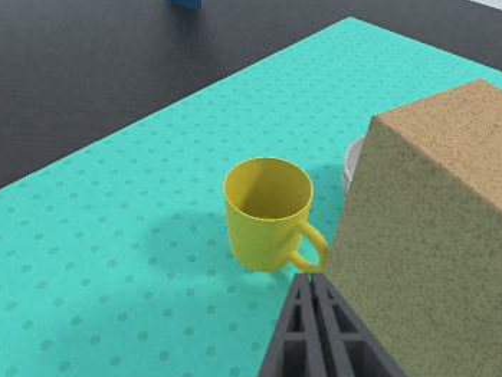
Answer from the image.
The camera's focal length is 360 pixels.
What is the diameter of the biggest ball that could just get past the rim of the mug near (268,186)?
7 centimetres
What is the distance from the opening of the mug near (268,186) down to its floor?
7 centimetres
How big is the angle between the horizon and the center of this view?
45°
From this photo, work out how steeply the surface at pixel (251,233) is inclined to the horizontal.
88°
